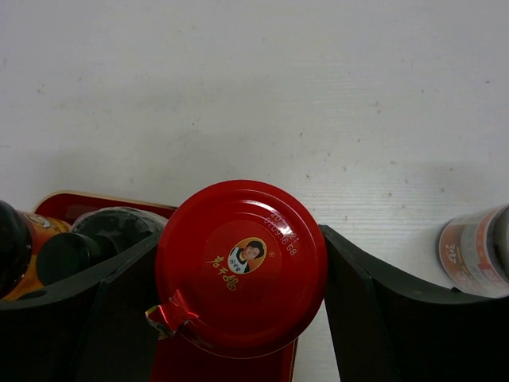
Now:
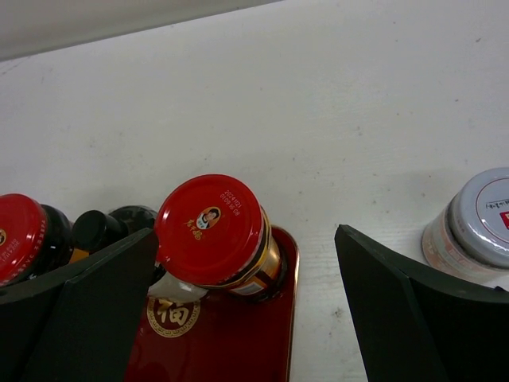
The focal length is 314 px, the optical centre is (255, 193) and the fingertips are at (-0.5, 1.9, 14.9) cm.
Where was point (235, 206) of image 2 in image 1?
[288, 240]
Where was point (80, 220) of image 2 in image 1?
[51, 247]
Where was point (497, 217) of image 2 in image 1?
out of view
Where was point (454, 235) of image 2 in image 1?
[499, 257]
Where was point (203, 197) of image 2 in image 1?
[235, 220]
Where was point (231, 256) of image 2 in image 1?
[286, 322]
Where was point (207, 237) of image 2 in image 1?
[246, 287]
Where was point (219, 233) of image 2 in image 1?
[264, 282]
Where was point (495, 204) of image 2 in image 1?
out of view
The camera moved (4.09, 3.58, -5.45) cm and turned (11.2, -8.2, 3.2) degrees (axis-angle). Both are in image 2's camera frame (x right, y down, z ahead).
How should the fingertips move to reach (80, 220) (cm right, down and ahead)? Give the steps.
Same point in image 1: (51, 247)
Lens distortion: small
With the camera's turn undone = (51, 247) rotated by (-11.2, 8.2, -3.2) degrees = (106, 316)
Shift in y = 316 - 220 = 96 px
Pixels from centre = 316 - 193 = 123 px
Depth = (focal length × move down - pixels from centre × move ahead) / shift = (314 × 3.58 - 123 × (-5.45)) / 96 = (1124.12 - (-670.35)) / 96 = 1794.47 / 96 = 18.7 cm
Right of the camera = (x - centre x) × depth / focal length = (80 - 255) × 18.7 / 314 = -10.4 cm
Down from the camera = (y - centre y) × depth / focal length = (220 - 193) × 18.7 / 314 = 1.6 cm
From the fingertips = (right, down, depth) - fingertips = (-10.4, 1.6, 18.7) - (-0.5, 1.9, 14.9) = (-9.9, -0.3, 3.8) cm
Between the fingers? no
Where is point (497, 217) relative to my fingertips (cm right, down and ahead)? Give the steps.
Same point in image 1: out of view, so can't triangulate
Depth ≈ 18.5 cm
Right of the camera ≈ 14.5 cm
Down from the camera ≈ 1.4 cm
From the fingertips = (right, down, depth) - fingertips = (14.5, 1.4, 18.5) - (-0.5, 1.9, 14.9) = (15.0, -0.5, 3.6) cm
Between the fingers? no
